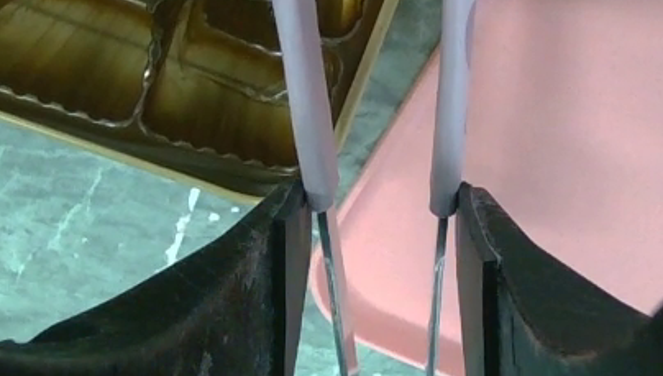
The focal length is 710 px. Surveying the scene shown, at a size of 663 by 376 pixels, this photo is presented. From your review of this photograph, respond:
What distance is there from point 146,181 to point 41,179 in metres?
0.04

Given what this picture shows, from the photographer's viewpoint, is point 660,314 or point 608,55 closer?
point 660,314

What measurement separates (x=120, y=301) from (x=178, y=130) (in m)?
0.10

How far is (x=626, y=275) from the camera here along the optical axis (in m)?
0.24

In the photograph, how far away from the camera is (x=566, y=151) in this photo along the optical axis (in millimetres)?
219

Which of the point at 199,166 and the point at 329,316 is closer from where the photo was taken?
the point at 199,166

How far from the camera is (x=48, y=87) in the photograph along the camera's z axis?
0.18m

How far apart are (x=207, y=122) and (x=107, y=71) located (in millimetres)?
29

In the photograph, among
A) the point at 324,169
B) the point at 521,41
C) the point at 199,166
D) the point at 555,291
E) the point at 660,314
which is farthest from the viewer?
the point at 521,41

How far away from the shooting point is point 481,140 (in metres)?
0.22

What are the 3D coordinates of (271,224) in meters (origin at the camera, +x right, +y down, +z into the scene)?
(-0.009, 0.006, 0.119)

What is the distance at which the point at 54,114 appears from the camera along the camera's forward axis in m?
0.18

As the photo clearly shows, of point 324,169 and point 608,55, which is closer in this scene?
point 324,169

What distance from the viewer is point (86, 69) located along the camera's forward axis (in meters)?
0.19

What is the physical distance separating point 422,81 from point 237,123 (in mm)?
56

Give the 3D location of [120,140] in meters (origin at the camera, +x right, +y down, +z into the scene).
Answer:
(-0.050, -0.012, 0.178)

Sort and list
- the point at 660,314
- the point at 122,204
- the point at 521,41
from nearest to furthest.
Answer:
the point at 660,314, the point at 521,41, the point at 122,204

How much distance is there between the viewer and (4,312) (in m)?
0.31

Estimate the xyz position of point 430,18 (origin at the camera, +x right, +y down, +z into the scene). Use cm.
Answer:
(2.9, -4.9, 20.1)

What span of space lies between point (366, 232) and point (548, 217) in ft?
0.20

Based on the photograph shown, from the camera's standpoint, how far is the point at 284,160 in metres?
0.19

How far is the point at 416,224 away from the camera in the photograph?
245 millimetres

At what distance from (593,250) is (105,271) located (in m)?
0.18
